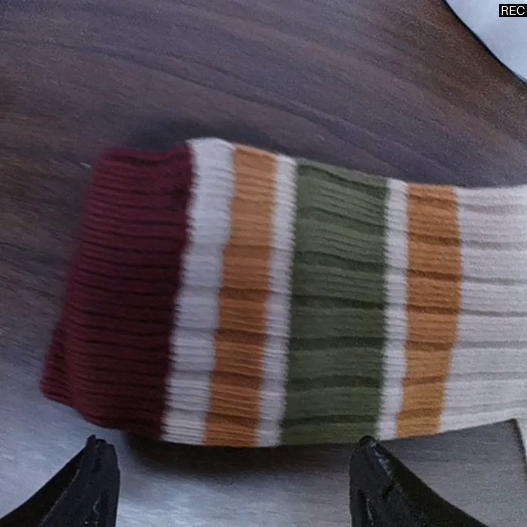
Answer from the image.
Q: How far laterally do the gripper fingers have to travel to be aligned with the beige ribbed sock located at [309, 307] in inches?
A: right: 0.8 inches
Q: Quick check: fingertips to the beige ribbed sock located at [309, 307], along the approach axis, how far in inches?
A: 1.0 inches
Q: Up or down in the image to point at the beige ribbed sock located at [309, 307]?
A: up
